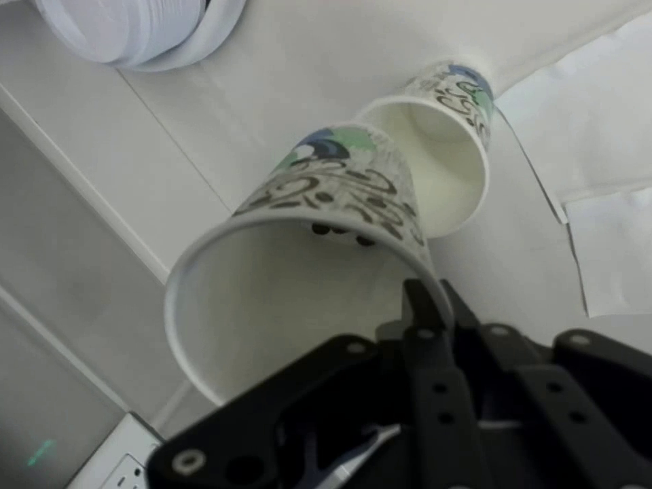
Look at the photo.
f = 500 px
1. Quick one: the surface at column 284, row 138 or the surface at column 356, row 30, which is farther out from the camera?
surface at column 284, row 138
2. Does the surface at column 487, row 96 lie beyond 10 centimetres of the camera? (Y/N)
Y
3. how far is the surface at column 284, row 138 from the surface at column 302, row 119 in real life
I need it in centimeters. Just the number.
2.9
4. Along the viewing direction, how far away is the surface at column 305, row 73, in centimeters? Just the number.
39.2
5. Tell me the distance between the camera and the surface at column 32, row 356. I need it in centimeters. Just the number.
55.9
